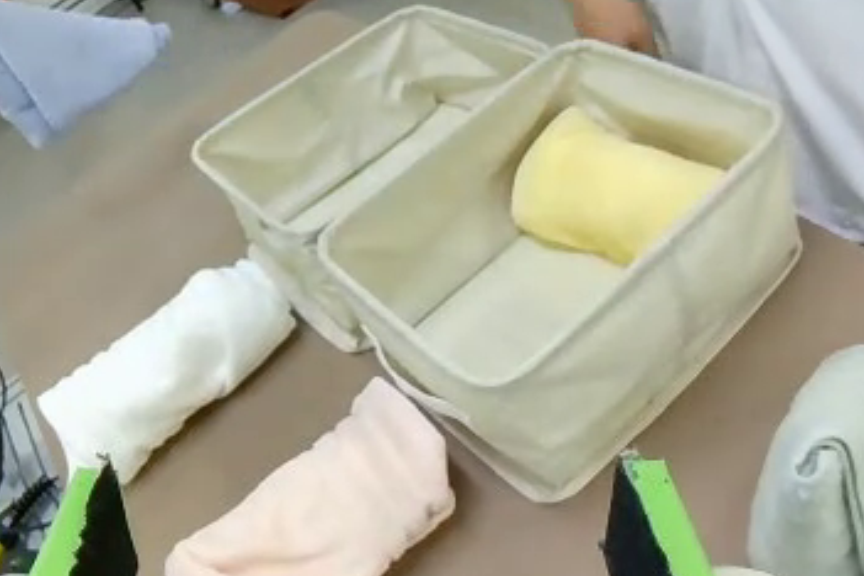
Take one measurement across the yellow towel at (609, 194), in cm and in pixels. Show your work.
True size ≈ 8.8 cm
Opposite edges: (586, 250), (631, 144)
Apparent size = √((631 - 586)² + (250 - 144)²) = 115 px
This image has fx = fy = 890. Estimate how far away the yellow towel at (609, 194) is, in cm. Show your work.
Distance = focal length × true size / apparent size = 890 × 8.8 / 115 = 68.1 cm
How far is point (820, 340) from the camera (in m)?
0.562
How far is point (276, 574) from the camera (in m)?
0.533
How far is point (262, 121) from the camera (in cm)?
83.7
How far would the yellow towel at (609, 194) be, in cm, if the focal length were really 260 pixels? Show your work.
Distance = focal length × true size / apparent size = 260 × 8.8 / 115 = 19.9 cm
